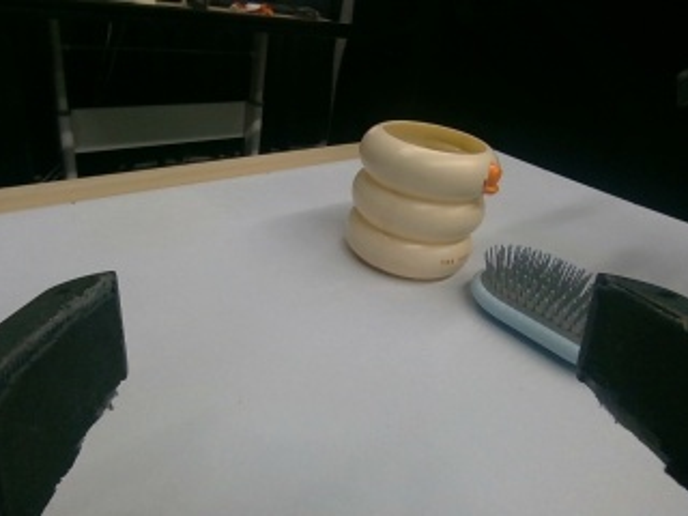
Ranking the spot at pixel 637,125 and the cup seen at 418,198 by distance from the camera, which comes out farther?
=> spot at pixel 637,125
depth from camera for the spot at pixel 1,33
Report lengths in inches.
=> 42.2
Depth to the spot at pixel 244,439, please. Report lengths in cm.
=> 21.6
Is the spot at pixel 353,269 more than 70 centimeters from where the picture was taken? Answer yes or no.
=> no
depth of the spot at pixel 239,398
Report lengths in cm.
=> 23.6
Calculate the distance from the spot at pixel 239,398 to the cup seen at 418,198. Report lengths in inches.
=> 7.1
